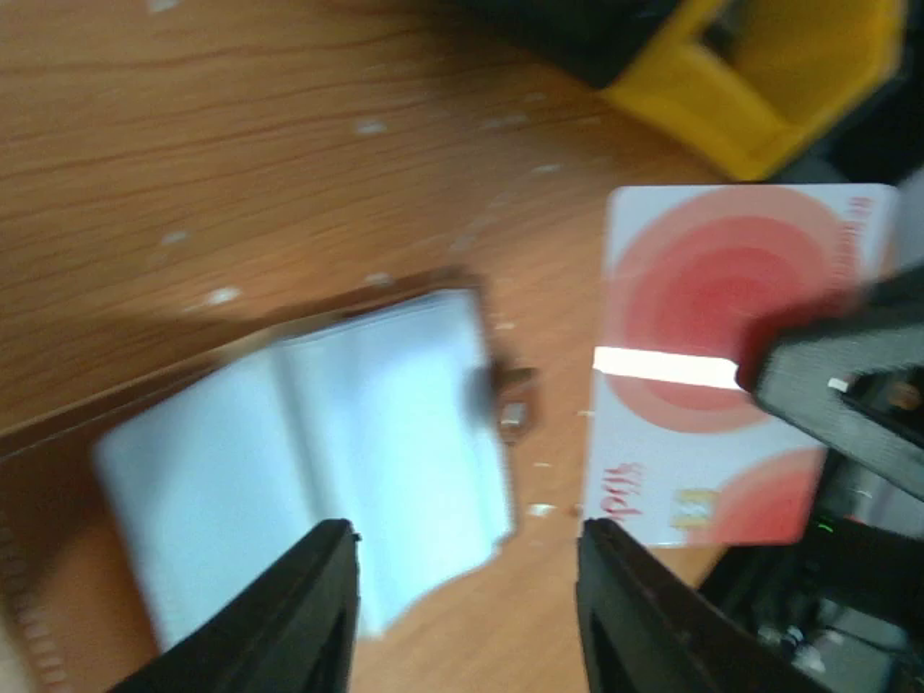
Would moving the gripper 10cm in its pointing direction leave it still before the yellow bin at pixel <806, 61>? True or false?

True

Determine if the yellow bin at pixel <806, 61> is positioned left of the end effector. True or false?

False

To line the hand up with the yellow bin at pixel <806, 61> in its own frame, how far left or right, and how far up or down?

15.4cm right, 8.4cm up

